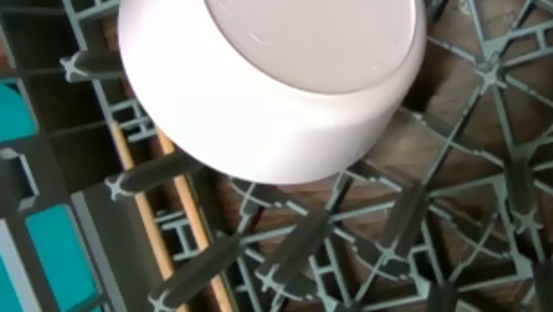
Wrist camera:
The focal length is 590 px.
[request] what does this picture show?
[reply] it's a close view of an upturned pale bowl on a grey dish rack, with a pair of thin wooden sticks beside it.
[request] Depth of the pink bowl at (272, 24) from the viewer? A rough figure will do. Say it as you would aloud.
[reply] nineteen centimetres
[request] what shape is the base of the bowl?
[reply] round
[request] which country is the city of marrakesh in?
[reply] marrakesh is in morocco.
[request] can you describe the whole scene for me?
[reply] a pale, whitish-pink bowl sits upside down on a grey plastic dish rack with lots of prongs. two thin wooden sticks, probably chopsticks, lie in the rack to the left, next to a dark section with teal patches. a brown surface shows through the gaps in the rack.
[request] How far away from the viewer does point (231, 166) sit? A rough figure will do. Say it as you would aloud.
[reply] twenty-two centimetres
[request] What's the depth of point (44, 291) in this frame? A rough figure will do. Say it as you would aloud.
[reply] twenty-eight centimetres
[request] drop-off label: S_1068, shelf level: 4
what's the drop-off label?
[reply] S_1068
